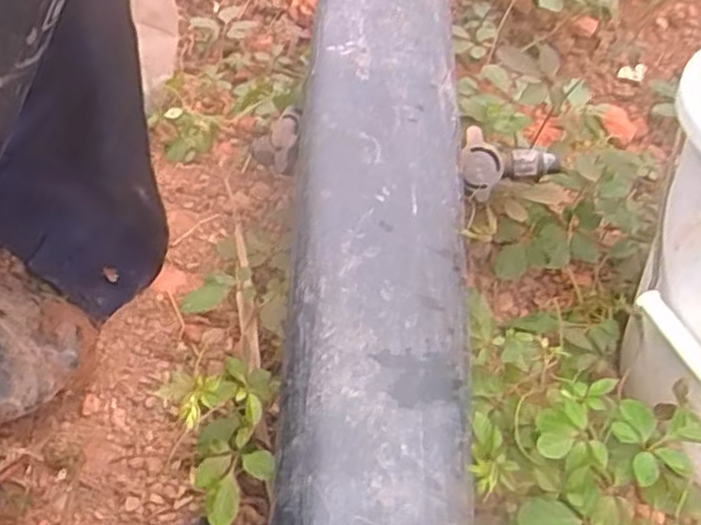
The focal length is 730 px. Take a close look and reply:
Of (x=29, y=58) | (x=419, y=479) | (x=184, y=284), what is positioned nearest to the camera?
(x=29, y=58)

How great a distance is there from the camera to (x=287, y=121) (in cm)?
48.9

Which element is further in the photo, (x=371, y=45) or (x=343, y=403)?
(x=371, y=45)

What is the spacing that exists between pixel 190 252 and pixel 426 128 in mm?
210

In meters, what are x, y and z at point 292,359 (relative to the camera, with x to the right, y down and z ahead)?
(-0.029, 0.049, 0.367)

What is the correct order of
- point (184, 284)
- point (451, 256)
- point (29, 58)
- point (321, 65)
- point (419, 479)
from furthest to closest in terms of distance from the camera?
point (184, 284), point (321, 65), point (451, 256), point (419, 479), point (29, 58)

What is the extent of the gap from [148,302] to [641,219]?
0.426 meters

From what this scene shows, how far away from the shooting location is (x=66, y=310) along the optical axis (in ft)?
1.532

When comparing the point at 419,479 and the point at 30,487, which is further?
the point at 30,487

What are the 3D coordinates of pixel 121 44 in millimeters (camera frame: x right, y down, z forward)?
(-126, -120, 399)

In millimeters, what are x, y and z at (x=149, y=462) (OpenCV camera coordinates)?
(-121, 120, 437)

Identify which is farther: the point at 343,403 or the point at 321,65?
the point at 321,65

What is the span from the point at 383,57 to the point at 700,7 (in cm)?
52.3

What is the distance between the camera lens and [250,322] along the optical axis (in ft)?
1.586

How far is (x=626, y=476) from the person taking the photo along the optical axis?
358mm

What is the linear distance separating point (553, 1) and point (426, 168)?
0.359m

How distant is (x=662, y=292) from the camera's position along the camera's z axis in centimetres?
45.5

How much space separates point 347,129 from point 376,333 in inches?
5.31

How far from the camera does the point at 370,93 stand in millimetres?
460

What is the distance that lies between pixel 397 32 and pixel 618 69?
1.325 ft

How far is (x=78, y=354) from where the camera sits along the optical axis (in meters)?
0.452

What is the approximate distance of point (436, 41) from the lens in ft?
1.644

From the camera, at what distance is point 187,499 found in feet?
1.402
